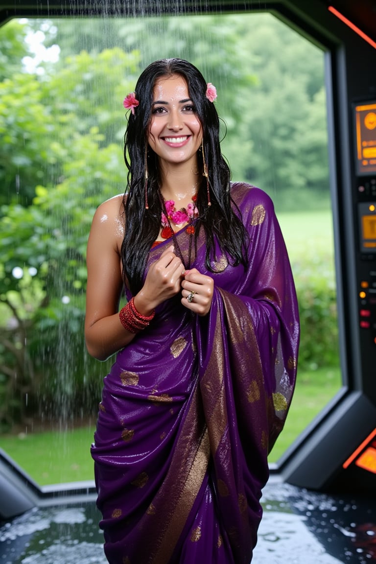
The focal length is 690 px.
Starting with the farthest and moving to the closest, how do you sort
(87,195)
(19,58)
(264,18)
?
(264,18), (19,58), (87,195)

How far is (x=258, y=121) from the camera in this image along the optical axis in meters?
8.65

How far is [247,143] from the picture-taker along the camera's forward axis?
333 inches

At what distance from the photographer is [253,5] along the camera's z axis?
115 inches

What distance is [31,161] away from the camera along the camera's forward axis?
458 centimetres

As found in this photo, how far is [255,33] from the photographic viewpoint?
9.08 meters

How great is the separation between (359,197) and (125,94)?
168cm

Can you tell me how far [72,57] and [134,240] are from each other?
2.75 meters

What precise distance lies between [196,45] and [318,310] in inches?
105

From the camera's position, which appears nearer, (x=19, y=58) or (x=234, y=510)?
(x=234, y=510)

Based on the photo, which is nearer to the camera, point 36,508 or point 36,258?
point 36,508

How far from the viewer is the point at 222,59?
21.3 ft

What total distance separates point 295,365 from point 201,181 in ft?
1.73

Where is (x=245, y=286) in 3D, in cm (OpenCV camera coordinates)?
(14, 1, 172)

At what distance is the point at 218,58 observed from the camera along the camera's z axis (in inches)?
255

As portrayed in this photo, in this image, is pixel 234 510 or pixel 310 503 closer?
pixel 234 510

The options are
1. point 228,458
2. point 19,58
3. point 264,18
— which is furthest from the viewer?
point 264,18

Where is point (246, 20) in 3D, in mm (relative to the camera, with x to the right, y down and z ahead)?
(761, -3432, 9062)

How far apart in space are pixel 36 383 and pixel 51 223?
4.08 ft

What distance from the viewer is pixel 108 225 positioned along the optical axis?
1753mm

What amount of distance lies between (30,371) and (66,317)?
957mm

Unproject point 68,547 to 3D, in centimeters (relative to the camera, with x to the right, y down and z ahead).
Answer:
(-48, 106, 275)

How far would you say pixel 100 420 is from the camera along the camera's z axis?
69.4 inches
